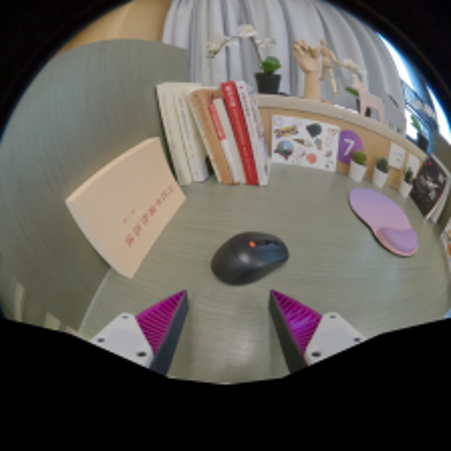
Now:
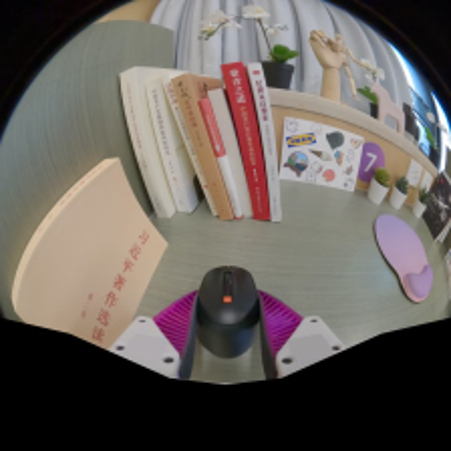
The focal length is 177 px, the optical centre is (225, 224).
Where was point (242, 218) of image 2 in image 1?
[239, 183]
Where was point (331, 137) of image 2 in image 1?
[310, 128]
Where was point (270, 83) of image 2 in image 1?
[261, 90]
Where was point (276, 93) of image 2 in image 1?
[265, 98]
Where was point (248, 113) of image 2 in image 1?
[238, 112]
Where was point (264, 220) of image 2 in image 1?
[254, 184]
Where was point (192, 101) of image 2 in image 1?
[204, 106]
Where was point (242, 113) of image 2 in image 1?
[234, 112]
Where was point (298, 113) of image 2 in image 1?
[283, 112]
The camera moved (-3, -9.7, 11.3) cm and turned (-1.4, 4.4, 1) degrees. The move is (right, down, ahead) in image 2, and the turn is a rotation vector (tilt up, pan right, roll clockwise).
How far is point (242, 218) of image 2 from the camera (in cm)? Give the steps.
In image 1: (239, 183)
Lens distortion: small
With the camera's turn undone = (239, 183) rotated by (1.4, -4.4, -1) degrees = (225, 178)
Shift in y = 178 - 218 = -40 px
Pixels from centre = 178 - 224 = -46 px
Depth = (focal length * move down - pixels from centre * move ahead) / shift = (177 * (-9.7) - (-46) * 11.3) / (-40) = (-1716.9 - (-519.8)) / (-40) = -1197.1 / (-40) = 29.9 cm
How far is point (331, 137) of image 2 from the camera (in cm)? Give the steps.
In image 1: (310, 128)
Lens distortion: too large to triangulate
Estimated depth: about 30.9 cm
